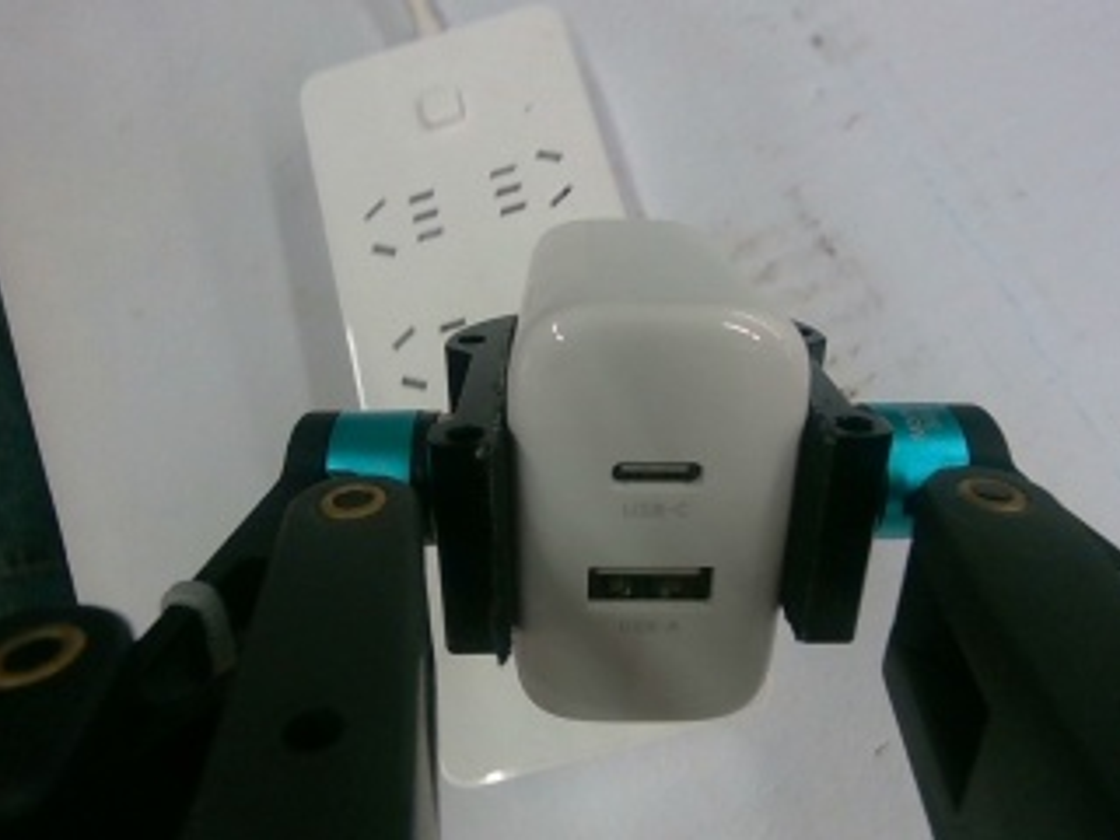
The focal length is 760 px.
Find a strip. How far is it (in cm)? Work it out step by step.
Location: (474, 176)
Edges: (330, 251), (613, 170)
Apparent span = √((613 − 330)² + (251 − 170)²) = 294 px
Actual span ≈ 8.6 cm
Distance from the camera = focal length × actual span / apparent span = 760 × 8.6 / 294 = 22.2 cm
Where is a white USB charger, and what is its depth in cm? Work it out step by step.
Location: (645, 498)
Edges: (519, 472), (792, 472)
Apparent span = 792 − 519 = 273 px
Actual span ≈ 3.2 cm
Distance from the camera = focal length × actual span / apparent span = 760 × 3.2 / 273 = 8.9 cm
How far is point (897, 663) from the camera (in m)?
0.08
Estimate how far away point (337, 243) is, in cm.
22.5
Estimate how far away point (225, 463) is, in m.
0.25
